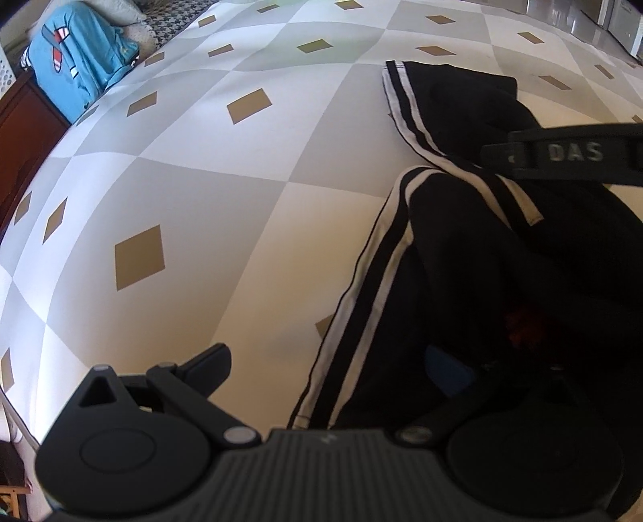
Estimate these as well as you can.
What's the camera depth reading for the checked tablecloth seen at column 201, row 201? 21.5 centimeters
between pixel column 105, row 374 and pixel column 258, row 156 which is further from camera pixel column 258, row 156
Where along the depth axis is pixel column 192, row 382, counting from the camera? 9.7 centimeters
